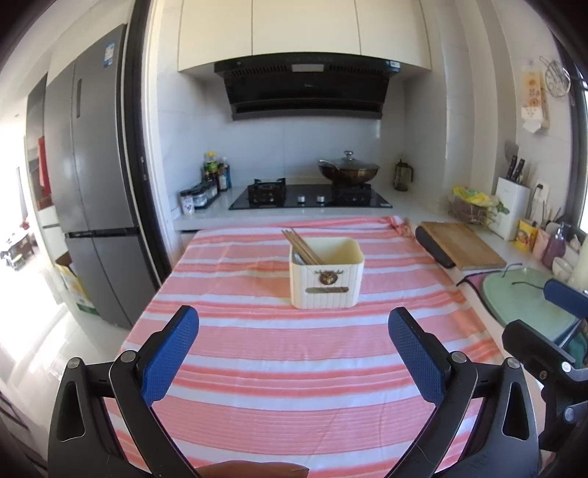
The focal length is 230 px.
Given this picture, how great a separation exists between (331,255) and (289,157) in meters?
0.945

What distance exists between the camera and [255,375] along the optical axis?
355 mm

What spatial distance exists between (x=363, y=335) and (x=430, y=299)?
225 mm

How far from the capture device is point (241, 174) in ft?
4.509

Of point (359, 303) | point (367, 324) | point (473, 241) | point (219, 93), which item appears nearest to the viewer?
point (367, 324)

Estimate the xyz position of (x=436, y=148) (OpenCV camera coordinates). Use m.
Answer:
(0.709, -0.465, 0.882)

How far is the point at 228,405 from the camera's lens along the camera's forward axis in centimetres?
29.5

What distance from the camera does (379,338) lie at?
416mm

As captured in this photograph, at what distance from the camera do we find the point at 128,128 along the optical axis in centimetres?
64.4

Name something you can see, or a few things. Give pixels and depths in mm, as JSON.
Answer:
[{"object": "ribbed cream holder", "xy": [326, 274], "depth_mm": 459}, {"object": "striped cloth", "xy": [294, 368], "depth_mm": 370}]

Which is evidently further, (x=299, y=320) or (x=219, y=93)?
(x=219, y=93)

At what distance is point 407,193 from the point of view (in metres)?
1.211

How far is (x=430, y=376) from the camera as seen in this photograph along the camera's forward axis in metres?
0.063

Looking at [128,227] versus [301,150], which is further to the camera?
[301,150]

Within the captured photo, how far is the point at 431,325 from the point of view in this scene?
1.387 ft

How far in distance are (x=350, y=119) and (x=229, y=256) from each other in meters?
1.076

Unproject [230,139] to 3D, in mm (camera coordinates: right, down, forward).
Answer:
(-383, -643, 1269)

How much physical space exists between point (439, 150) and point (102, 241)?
70.36 inches
